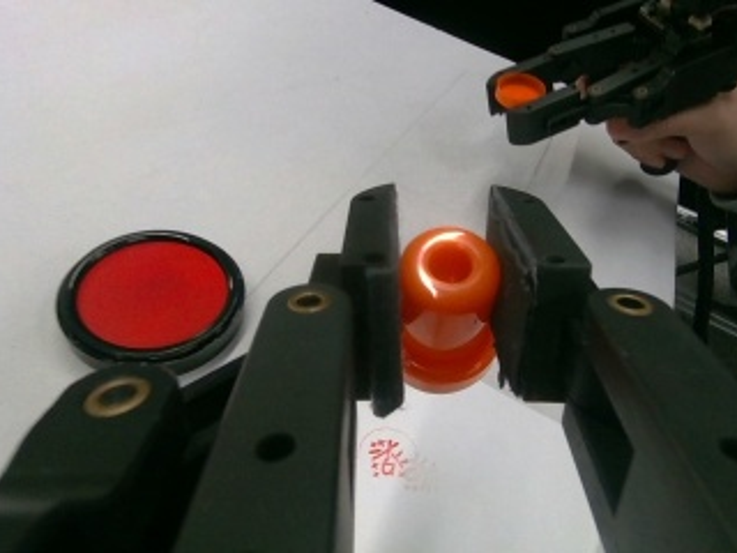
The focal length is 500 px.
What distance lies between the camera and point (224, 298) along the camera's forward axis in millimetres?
211

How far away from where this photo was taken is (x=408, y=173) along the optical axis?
1.039ft

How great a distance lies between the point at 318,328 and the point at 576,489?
0.174 m

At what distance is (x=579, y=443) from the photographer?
7.5cm

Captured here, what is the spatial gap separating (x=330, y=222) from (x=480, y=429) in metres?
0.133

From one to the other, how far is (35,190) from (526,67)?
0.261 meters

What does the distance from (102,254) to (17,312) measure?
0.120ft

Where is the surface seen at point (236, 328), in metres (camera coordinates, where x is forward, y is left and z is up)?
(0.211, 0.054, -0.021)

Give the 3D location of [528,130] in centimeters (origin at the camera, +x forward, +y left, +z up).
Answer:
(25.9, -8.5, 7.8)

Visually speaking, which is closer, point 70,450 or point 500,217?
point 70,450

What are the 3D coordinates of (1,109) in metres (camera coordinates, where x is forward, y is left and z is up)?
(0.280, 0.196, 0.090)

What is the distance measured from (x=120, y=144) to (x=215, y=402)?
0.253 meters

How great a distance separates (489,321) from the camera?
0.097m

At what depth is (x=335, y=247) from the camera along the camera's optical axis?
25.9 cm

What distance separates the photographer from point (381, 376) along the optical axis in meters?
0.082

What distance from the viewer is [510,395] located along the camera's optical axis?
0.219 m

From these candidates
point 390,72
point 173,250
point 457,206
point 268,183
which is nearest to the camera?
point 173,250

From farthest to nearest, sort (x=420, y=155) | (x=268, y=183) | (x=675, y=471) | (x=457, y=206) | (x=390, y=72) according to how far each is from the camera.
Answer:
1. (x=390, y=72)
2. (x=420, y=155)
3. (x=457, y=206)
4. (x=268, y=183)
5. (x=675, y=471)

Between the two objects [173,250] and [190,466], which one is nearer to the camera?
[190,466]

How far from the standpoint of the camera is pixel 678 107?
0.816 ft

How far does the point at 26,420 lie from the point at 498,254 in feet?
0.557

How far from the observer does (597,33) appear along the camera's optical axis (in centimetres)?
27.7

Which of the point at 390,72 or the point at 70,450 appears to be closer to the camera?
the point at 70,450
